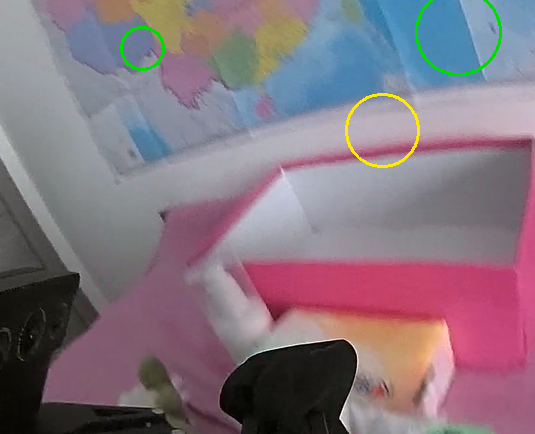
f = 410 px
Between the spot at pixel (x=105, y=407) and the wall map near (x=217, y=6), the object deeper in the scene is the wall map near (x=217, y=6).
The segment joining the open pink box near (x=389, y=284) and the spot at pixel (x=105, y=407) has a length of 0.180 m.
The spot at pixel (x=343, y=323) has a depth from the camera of 0.264 m.
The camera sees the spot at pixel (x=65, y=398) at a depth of 0.427 m.
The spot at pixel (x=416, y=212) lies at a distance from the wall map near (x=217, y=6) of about 0.348 m.
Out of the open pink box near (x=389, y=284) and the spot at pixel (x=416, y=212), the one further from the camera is the spot at pixel (x=416, y=212).
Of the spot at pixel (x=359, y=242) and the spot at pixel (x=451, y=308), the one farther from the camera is the spot at pixel (x=359, y=242).
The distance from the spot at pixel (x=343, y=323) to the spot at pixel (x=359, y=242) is 0.190 m.
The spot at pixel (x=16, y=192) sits 1.345 m from the camera.
